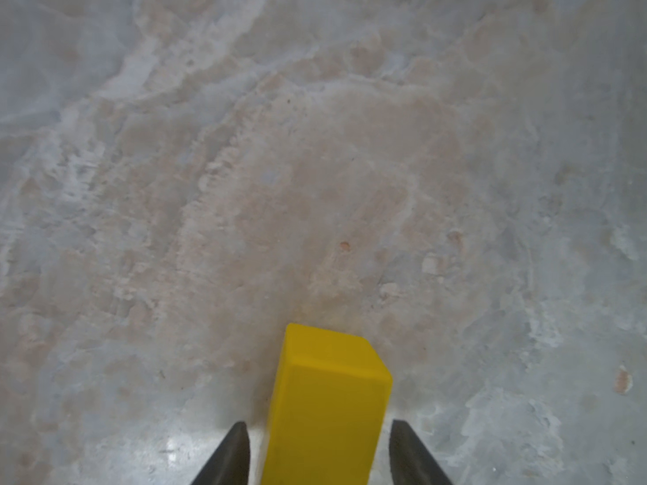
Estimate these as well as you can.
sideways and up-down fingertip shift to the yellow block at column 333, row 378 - 0 in to the right, then 1 in up
